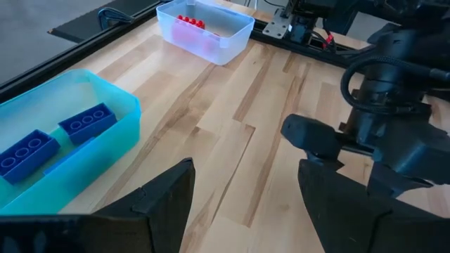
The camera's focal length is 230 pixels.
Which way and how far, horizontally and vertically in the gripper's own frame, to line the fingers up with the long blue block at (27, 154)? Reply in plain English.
Shift 0.250 metres to the left and 0.066 metres down.
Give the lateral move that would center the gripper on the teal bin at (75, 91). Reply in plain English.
About 0.231 metres to the left, I think.
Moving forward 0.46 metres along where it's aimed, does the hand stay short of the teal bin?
No.
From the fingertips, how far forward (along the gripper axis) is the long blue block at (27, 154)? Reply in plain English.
Around 0.145 metres to go.
